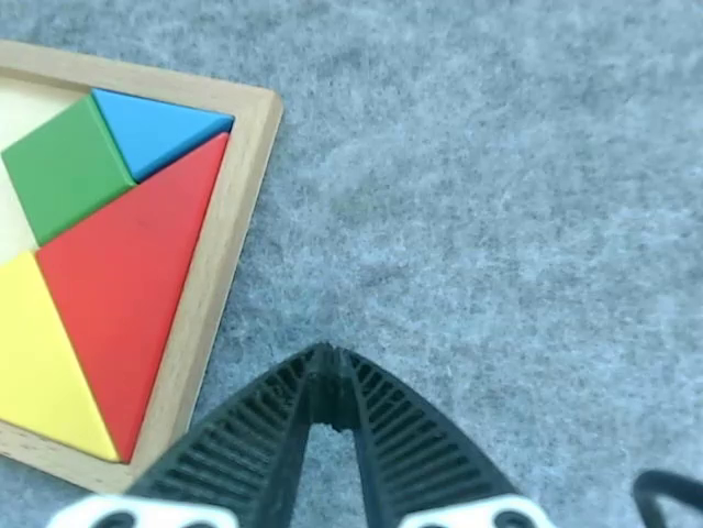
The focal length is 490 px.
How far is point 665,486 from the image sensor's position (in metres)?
0.120

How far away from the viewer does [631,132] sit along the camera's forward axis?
133mm

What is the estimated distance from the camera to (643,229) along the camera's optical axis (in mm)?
129

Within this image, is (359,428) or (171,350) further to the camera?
(171,350)

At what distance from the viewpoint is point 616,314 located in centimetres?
12.8

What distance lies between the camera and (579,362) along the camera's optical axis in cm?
12.7

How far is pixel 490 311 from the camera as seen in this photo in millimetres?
132

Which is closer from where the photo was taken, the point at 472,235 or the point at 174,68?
the point at 472,235

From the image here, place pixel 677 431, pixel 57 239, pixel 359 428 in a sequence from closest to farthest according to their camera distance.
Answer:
pixel 359 428 < pixel 677 431 < pixel 57 239

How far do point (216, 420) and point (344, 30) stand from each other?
11.7 cm

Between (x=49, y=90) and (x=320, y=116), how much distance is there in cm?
8.7

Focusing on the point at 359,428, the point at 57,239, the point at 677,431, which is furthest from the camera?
the point at 57,239

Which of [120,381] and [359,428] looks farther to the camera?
[120,381]

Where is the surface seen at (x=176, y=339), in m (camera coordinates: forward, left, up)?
(0.135, 0.051, -0.020)

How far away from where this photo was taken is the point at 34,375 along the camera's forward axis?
139 millimetres

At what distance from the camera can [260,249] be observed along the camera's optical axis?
0.144 m

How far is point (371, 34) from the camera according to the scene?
0.149 m

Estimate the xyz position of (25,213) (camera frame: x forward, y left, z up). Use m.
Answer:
(0.147, 0.100, 0.015)

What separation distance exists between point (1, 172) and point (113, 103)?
4.7cm

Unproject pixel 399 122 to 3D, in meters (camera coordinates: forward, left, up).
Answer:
(0.143, -0.010, 0.041)

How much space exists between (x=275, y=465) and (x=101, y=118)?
0.386ft

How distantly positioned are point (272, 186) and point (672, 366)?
11.7 cm

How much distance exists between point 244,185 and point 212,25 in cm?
5.9
